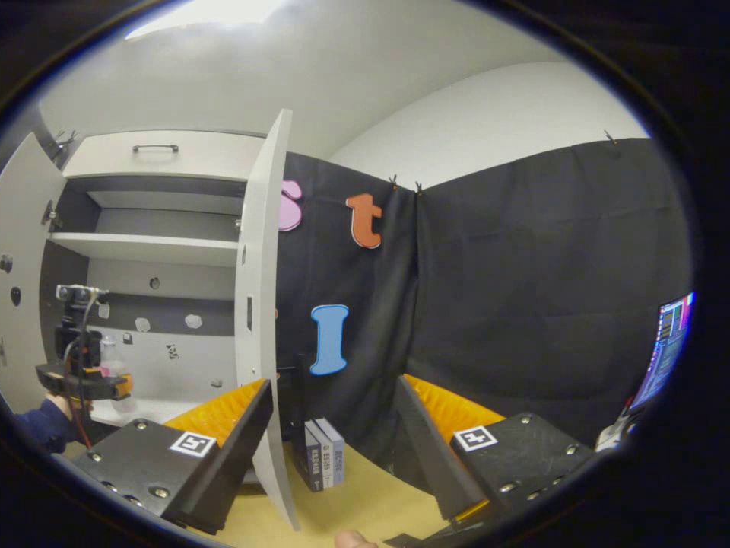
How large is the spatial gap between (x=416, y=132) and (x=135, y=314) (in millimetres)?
1560

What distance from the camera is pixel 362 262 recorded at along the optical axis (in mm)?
911

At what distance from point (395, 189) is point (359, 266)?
1.402 ft

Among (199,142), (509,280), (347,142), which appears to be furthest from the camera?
(347,142)

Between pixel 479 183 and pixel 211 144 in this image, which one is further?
pixel 479 183

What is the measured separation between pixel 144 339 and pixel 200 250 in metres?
0.407

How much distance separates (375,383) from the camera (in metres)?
0.938

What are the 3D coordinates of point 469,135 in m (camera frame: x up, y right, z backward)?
(0.728, 0.521, -0.898)

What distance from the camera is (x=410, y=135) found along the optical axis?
1166 mm

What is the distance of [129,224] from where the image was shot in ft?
1.347

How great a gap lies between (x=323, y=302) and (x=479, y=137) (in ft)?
3.516

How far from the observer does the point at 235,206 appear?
1.674 feet

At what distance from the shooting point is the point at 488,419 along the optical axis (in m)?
0.086

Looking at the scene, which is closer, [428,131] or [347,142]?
[428,131]

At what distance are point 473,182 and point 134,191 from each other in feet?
3.480

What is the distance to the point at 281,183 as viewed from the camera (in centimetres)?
21.7

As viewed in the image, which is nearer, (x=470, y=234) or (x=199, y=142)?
(x=199, y=142)

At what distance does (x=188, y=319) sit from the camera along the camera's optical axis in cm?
53.8

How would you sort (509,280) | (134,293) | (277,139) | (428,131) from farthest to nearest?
(428,131), (509,280), (134,293), (277,139)

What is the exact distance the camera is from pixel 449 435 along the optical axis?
7.8cm

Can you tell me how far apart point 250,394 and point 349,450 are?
95.9 centimetres

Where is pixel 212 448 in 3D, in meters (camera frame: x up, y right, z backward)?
(-0.074, -0.052, -0.053)

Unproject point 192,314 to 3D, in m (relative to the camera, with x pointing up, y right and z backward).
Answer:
(-0.130, -0.479, -0.547)
